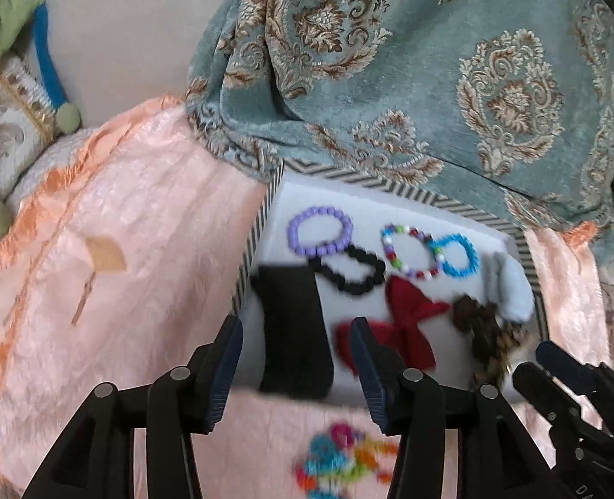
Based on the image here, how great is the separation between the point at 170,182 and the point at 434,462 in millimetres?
333

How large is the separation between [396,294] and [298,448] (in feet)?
0.503

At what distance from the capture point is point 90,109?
1.270 ft

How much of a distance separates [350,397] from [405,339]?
0.062 meters

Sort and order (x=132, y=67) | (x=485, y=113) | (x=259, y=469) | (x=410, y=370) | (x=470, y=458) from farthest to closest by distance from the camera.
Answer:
(x=132, y=67) > (x=485, y=113) > (x=259, y=469) > (x=410, y=370) > (x=470, y=458)

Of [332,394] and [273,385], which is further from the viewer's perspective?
[332,394]

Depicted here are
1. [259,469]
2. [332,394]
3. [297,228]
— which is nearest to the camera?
[259,469]

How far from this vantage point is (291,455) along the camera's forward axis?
15.4 centimetres

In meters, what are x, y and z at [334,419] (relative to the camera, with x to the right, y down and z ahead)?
(0.022, 0.128, 0.174)

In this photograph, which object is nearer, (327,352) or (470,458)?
(470,458)

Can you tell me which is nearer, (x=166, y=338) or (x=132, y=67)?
(x=166, y=338)

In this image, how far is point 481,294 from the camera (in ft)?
0.839

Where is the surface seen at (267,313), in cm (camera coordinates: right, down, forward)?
(-2.9, 4.7, 19.2)

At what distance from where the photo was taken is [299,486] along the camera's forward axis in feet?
0.456

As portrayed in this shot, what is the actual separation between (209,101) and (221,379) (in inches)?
13.67

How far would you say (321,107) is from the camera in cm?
33.4

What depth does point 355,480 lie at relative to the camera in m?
0.145

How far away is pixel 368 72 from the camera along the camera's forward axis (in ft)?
0.947

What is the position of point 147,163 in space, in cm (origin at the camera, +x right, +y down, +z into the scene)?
(-20.4, -11.3, 29.2)

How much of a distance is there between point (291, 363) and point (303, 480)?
0.092 meters

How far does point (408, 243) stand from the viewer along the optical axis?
0.277 m

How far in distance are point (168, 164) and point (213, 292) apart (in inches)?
7.48

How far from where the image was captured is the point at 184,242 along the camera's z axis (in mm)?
224
